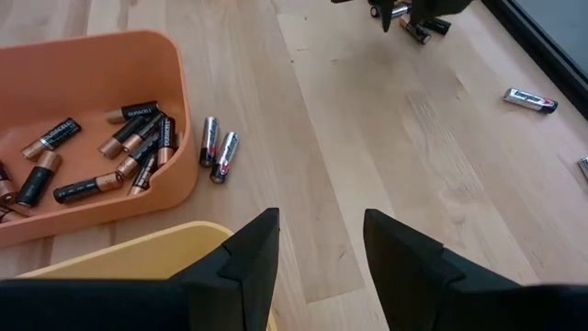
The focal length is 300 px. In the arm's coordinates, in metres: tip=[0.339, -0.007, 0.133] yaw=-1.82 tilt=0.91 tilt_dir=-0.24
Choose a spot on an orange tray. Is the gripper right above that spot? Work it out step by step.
Orange tray: pixel (174, 109)
Where the gripper would land: (312, 286)
Gap right in the picture ≈ -0.136 m
Gap up in the picture ≈ 0.162 m
Picture right, in the arm's axes = (cos(yaw), sin(yaw)) = (cos(-1.82), sin(-1.82)) = (-0.247, -0.969)
Picture up, in the arm's axes = (-sin(yaw), cos(yaw)) = (0.969, -0.247)
Move = gap right · picture right + gap up · picture up = -0.136 · (-0.247, -0.969) + 0.162 · (0.969, -0.247) = (0.191, 0.092) m
Goal = tip + move = (0.339, -0.007) + (0.191, 0.092) = (0.530, 0.085) m
Length of the move = √(0.191² + 0.092²) = 0.212 m
Lined up (within 0.02 m)? 0.212 ≥ 0.02, so no
